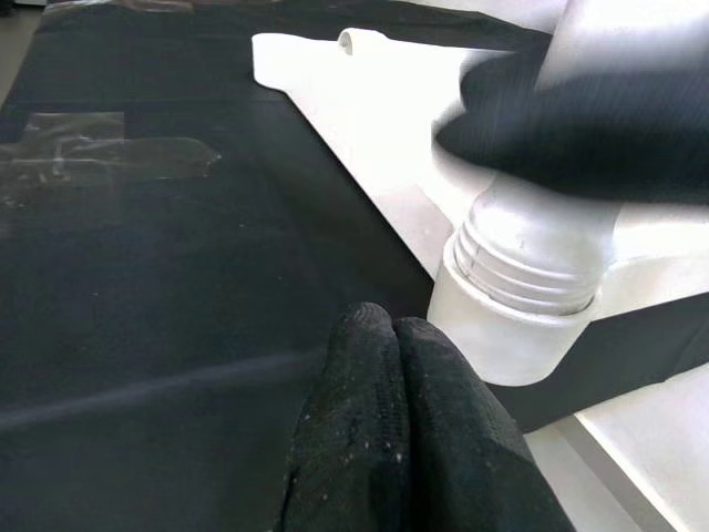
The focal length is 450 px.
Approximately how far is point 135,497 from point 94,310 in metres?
0.085

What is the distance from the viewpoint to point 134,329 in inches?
7.59

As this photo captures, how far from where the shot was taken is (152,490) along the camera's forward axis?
151mm

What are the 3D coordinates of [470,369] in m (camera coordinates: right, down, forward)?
(0.019, 0.017, 0.077)

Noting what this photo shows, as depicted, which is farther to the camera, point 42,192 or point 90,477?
point 42,192

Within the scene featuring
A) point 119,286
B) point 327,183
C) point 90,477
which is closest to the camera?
point 90,477

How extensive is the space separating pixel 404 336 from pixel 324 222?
195 millimetres

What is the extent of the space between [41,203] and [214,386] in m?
0.159

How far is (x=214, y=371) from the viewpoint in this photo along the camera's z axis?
184mm

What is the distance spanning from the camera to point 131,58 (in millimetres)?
459

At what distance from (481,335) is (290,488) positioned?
0.116 m

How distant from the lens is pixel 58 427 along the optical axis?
0.158 m

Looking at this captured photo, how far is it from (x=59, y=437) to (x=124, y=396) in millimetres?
23

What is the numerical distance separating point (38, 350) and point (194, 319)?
59 mm

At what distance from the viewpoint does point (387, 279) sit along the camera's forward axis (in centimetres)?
24.0

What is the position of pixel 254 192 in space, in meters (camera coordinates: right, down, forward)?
(-0.065, -0.048, 0.288)

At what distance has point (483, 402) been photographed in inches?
2.69

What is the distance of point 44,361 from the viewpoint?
0.573ft

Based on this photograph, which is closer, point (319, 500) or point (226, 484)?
point (319, 500)

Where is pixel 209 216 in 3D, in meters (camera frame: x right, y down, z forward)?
(-0.084, -0.029, 0.261)

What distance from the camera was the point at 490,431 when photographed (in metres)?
0.063

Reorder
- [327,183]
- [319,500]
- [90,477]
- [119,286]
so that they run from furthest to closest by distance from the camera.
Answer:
[327,183] > [119,286] > [90,477] > [319,500]
